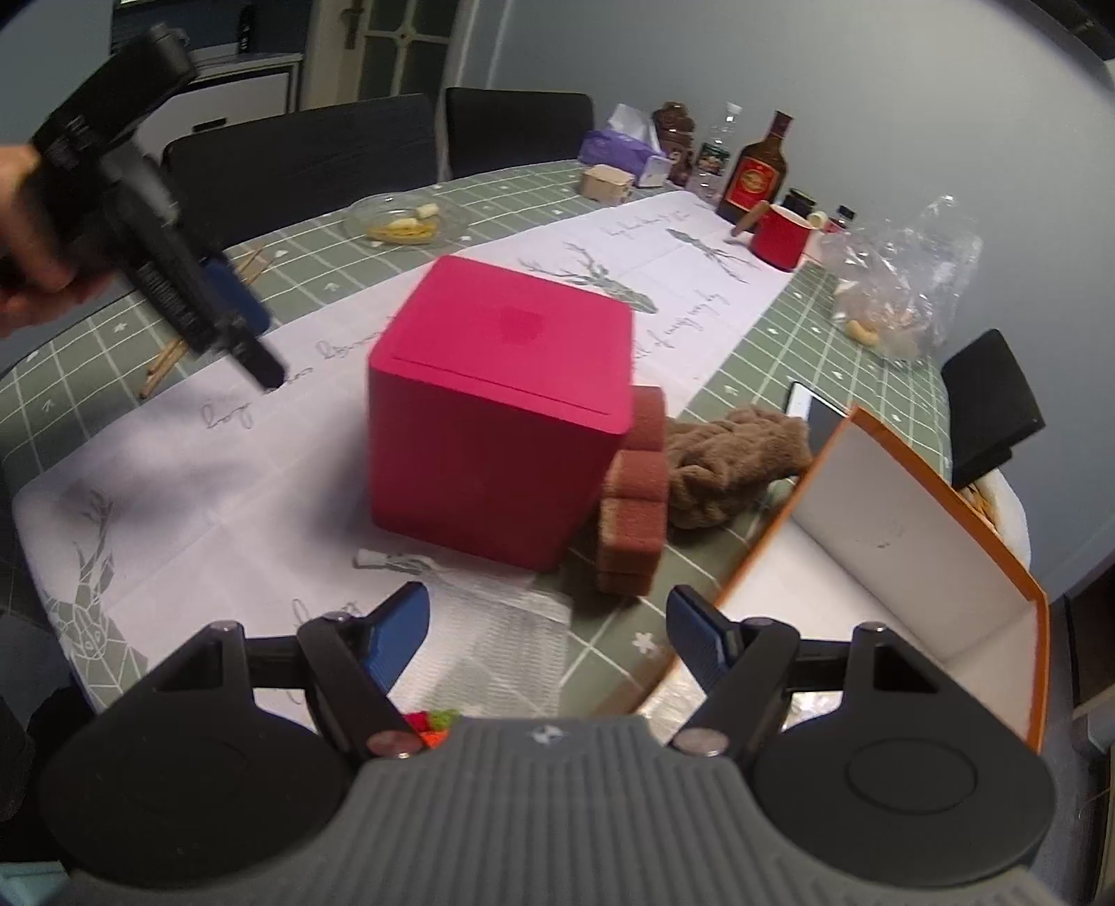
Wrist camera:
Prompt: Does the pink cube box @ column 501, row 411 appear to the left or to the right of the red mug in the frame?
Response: left

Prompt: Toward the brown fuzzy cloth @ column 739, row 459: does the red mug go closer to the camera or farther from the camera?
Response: closer

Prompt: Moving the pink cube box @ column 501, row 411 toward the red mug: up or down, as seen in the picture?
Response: up

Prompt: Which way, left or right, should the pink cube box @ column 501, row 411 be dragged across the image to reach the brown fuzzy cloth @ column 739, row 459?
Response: right

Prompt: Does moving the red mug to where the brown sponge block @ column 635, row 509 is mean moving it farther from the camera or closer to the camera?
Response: closer

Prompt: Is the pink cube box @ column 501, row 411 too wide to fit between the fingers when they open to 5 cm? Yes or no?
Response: yes

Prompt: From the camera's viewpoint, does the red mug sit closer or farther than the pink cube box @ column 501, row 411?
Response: farther

